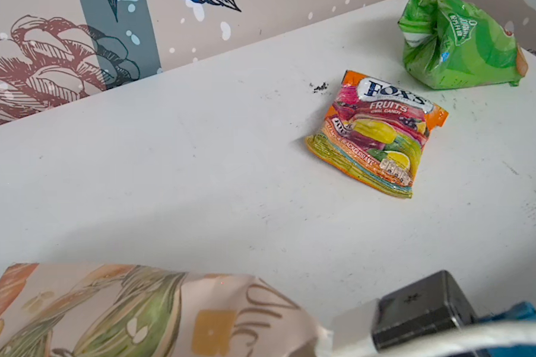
1. Looking through the camera, which side of the multicoloured packet at 373,136 does the green packet at 460,53 sit on, right or left?
right
2. Would the multicoloured packet at 373,136 appear on the right or left if this photo were shown mirrored?
left
